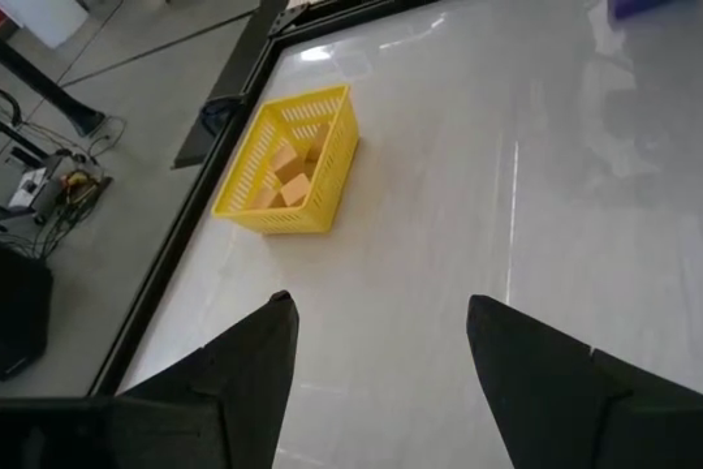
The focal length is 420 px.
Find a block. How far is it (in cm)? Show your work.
Location: (288, 163)
Edges: (273, 171), (300, 155)
Size in pixels = sqrt((300 - 273)^2 + (171 - 155)^2) = 31 px
Physical size: about 3.3 cm
Depth = focal length * physical size / size in pixels = 420 * 3.3 / 31 = 44.7 cm
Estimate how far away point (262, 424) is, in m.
0.08
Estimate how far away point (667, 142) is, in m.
0.30
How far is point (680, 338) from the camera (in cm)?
23.7
